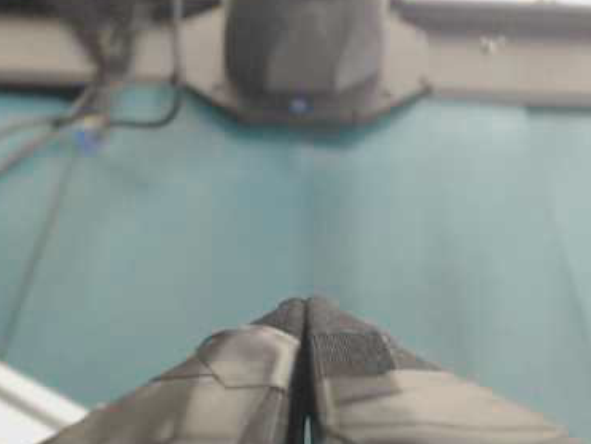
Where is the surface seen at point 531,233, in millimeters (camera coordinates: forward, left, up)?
(667, -155, -7)

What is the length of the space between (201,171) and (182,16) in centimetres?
24.6

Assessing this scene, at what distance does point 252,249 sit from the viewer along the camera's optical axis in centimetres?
64.3

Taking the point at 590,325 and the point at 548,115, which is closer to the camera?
the point at 590,325

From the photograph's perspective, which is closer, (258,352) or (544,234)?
(258,352)

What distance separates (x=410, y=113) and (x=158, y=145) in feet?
0.64

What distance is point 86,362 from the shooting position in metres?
0.56

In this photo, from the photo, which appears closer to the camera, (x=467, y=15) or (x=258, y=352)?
(x=258, y=352)

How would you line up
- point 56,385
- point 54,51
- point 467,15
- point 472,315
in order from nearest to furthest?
point 56,385, point 472,315, point 54,51, point 467,15

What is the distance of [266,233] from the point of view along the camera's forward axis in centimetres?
65.6

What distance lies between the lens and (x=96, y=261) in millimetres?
628

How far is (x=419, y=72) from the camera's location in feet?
2.65

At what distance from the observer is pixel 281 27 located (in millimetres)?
744

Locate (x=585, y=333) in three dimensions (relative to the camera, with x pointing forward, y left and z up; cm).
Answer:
(59.2, -17.1, -6.6)

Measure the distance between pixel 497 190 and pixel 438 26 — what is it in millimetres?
257

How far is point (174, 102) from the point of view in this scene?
2.549 feet

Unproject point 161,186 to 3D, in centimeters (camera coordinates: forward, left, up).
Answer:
(69.4, 9.1, 2.4)

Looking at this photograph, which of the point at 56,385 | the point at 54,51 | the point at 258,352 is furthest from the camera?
the point at 54,51

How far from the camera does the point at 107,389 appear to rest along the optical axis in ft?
1.79

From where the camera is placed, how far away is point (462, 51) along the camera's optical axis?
873 millimetres

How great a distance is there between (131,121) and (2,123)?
0.09m

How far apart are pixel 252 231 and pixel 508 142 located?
0.721ft

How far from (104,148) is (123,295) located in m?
0.16
